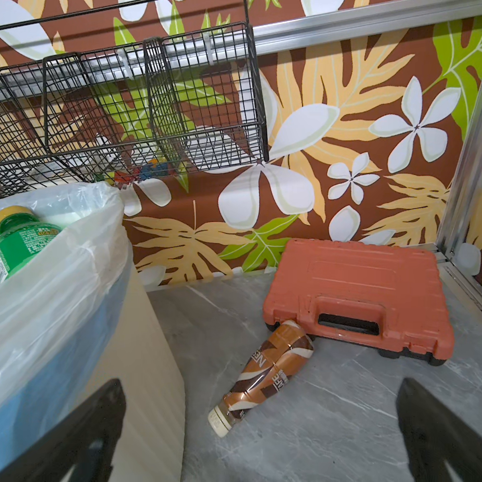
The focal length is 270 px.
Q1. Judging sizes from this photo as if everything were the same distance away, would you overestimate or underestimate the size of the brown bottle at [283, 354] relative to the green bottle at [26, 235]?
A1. underestimate

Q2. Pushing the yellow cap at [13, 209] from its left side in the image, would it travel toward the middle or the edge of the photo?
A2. the middle

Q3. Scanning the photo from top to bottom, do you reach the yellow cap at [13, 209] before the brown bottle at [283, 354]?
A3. yes

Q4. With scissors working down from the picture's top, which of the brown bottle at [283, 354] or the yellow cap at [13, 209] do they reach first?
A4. the yellow cap

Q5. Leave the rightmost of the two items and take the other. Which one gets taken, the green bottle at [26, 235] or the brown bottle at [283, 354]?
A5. the green bottle

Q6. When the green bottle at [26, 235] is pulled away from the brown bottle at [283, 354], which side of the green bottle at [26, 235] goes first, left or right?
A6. left

